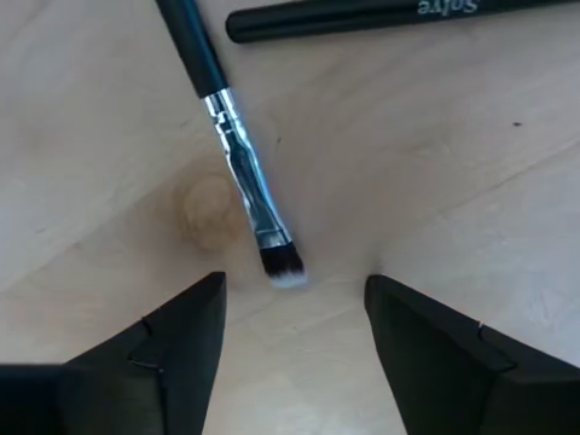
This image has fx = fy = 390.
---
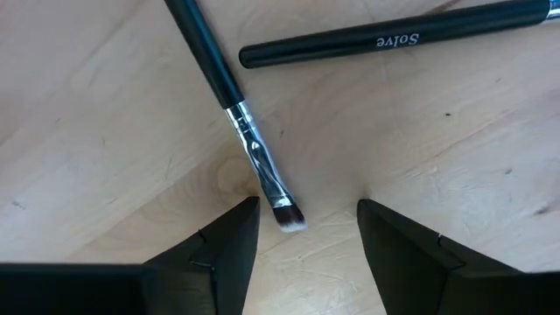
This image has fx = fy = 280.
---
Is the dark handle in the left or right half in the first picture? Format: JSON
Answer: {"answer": "left"}
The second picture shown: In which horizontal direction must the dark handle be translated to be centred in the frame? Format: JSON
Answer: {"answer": "left"}
